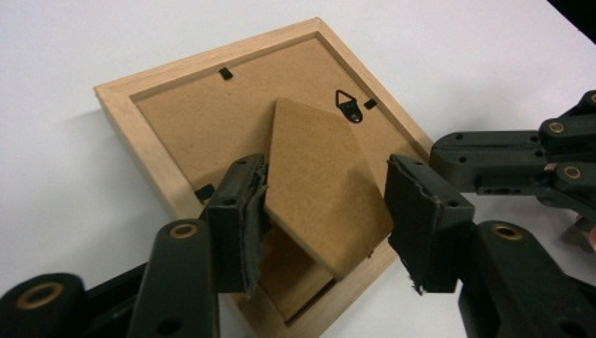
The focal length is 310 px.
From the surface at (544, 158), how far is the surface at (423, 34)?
I get 0.171 m.
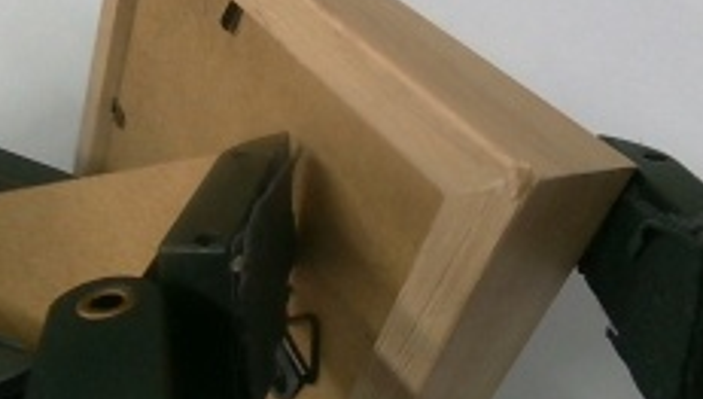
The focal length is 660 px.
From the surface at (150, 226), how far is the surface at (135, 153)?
I get 0.038 m.
